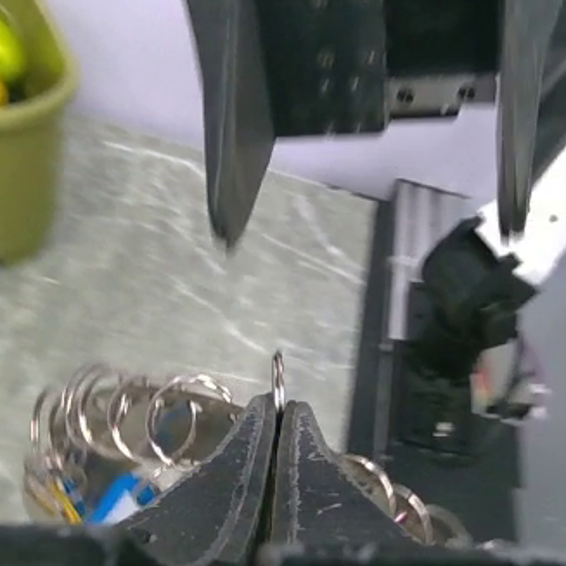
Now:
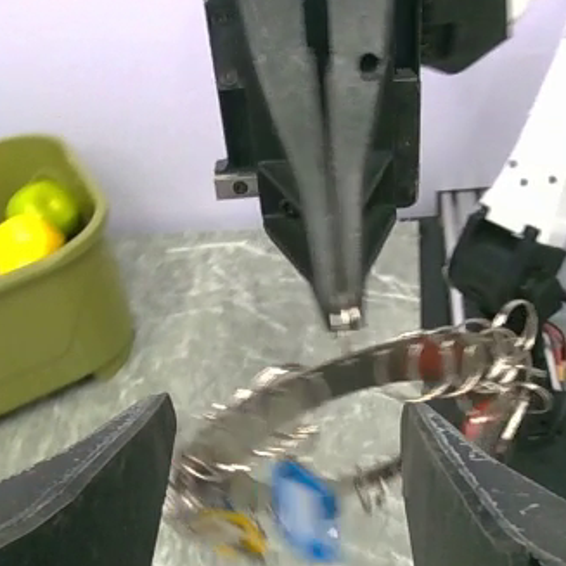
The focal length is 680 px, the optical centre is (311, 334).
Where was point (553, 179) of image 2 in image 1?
[553, 218]
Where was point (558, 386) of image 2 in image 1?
[478, 411]
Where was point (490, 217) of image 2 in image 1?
[480, 230]
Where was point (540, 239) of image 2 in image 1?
[518, 271]
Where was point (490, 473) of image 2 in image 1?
on the gripper
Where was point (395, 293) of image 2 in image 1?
[339, 268]
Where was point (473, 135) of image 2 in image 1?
[452, 136]
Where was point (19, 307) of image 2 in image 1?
out of view
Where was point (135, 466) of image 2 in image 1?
on the gripper
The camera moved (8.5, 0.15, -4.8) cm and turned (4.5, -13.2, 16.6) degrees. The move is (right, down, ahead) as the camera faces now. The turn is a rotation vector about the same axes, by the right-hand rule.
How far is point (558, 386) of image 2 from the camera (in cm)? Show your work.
Same point in image 1: (478, 411)
Lens distortion: small
Corrected for the turn = (478, 411) rotated by (-4.5, 13.2, -16.6) degrees = (683, 394)
Disparity in x = 683 - 558 = 125 px
Pixels from centre = 683 - 311 = 372 px
Depth = (focal length * move right - pixels from centre * move ahead) / disparity = (680 * 8.5 - 372 * (-4.8)) / 125 = (5780 - (-1785.6)) / 125 = 7565.6 / 125 = 60.5 cm
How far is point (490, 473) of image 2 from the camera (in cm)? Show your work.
Same point in image 1: it moves with the camera, so can't triangulate
Estimated depth ~ 10.2 cm
